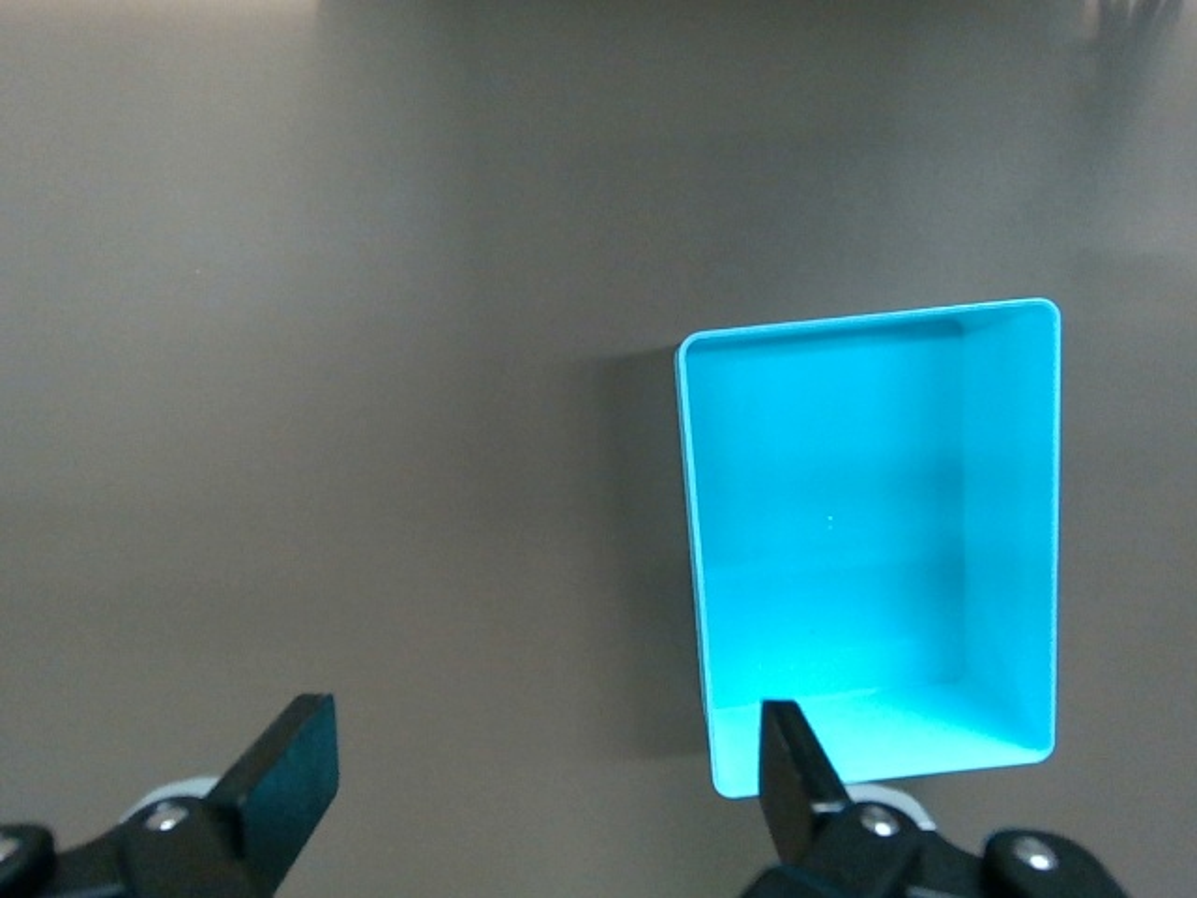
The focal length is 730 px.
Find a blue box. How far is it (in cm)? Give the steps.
Pixel: (870, 453)
Endpoints: (865, 316), (904, 775)
Size in pixels = sqrt((904 - 865)^2 + (775 - 316)^2) = 461 px
Actual size: about 32.0 cm
Distance = focal length * actual size / size in pixels = 730 * 32.0 / 461 = 50.7 cm
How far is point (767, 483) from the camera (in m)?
0.55
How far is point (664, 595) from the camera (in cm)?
55.8
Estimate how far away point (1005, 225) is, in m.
0.52
